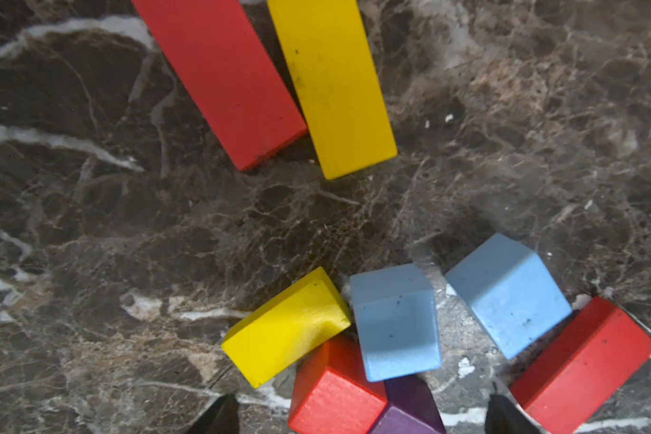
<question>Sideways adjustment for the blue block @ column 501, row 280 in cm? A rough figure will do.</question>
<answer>right: 5</answer>
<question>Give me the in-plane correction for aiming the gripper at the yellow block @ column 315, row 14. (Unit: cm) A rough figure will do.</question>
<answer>left: 2 and up: 10</answer>
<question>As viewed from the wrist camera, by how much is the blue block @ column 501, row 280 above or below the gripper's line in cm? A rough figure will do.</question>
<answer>up: 2</answer>
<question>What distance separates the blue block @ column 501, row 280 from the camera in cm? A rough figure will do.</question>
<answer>11</answer>
